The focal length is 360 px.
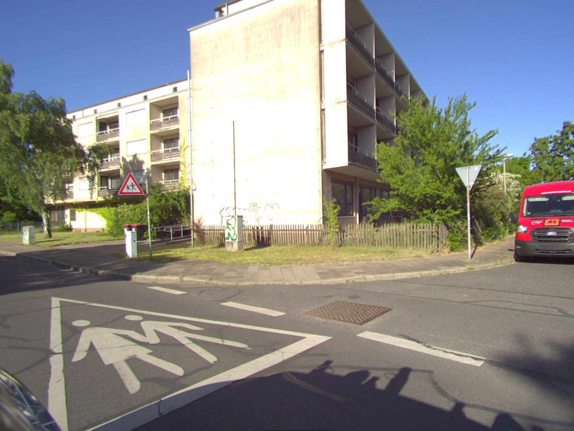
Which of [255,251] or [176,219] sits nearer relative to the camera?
[255,251]

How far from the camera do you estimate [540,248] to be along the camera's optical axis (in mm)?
9644

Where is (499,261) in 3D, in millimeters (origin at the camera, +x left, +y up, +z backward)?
(-6305, -1317, -10348)

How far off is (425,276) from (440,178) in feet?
16.5

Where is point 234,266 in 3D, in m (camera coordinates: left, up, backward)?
(1.51, -1.44, -10.50)

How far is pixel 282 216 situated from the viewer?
17938 millimetres

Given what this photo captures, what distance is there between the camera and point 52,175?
23418mm

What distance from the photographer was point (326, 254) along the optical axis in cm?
1180

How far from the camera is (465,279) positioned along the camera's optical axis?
778 centimetres

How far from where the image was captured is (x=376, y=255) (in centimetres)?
1144

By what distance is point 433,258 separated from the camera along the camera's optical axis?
1111cm

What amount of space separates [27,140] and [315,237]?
2278cm

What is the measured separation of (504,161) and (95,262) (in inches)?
584

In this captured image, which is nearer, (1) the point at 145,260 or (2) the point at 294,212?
(1) the point at 145,260

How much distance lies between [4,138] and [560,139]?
47601mm

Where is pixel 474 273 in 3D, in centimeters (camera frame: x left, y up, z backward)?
(-470, -141, -876)

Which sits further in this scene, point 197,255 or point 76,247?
point 76,247

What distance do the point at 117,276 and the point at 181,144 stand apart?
2288 cm

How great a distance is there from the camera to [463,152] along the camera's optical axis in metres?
11.1

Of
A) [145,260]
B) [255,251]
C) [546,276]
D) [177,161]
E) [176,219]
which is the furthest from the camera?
[177,161]

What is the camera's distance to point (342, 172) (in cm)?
1839

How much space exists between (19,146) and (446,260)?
1086 inches

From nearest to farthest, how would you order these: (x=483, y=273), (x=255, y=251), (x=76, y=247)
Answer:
(x=483, y=273), (x=255, y=251), (x=76, y=247)
